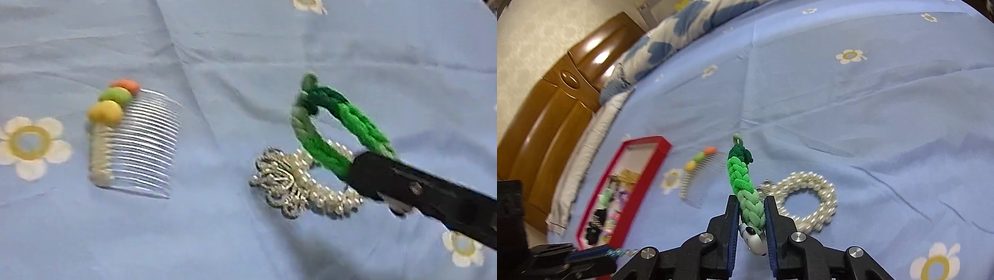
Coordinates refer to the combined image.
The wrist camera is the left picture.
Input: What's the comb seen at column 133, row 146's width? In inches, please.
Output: I'd estimate 2.1 inches.
